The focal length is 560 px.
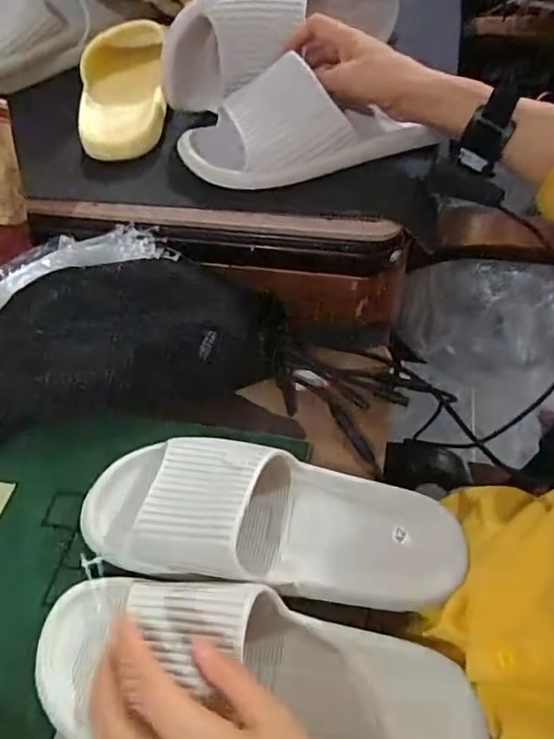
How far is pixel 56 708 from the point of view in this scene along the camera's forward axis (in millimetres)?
345

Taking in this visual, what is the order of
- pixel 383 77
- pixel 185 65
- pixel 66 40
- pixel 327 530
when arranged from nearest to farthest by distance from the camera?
pixel 327 530 → pixel 383 77 → pixel 185 65 → pixel 66 40

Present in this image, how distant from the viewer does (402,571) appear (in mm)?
396

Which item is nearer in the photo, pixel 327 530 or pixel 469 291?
pixel 327 530

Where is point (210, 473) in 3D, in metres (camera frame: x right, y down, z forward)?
(-0.048, 0.076, 0.405)

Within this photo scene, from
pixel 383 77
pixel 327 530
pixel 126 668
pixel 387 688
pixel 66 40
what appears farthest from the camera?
pixel 66 40

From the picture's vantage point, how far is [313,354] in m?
0.531

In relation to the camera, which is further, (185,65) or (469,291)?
(469,291)

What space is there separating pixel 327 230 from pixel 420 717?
0.365 m

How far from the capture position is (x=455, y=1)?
3.592ft

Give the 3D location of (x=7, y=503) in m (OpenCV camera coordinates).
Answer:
(-0.221, 0.110, 0.458)

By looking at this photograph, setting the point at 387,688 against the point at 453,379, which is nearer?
the point at 387,688

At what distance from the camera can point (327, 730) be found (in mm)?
331

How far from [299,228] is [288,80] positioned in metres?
0.137

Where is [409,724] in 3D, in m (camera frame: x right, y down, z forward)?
(0.078, 0.210, 0.330)

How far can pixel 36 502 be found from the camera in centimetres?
45.6

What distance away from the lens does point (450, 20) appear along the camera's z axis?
44.58 inches

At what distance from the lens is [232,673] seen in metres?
0.308

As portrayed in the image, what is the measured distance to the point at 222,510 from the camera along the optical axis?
39.0 cm

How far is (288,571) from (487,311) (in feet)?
1.629

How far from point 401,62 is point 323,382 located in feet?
0.925

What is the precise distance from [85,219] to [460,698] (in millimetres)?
491
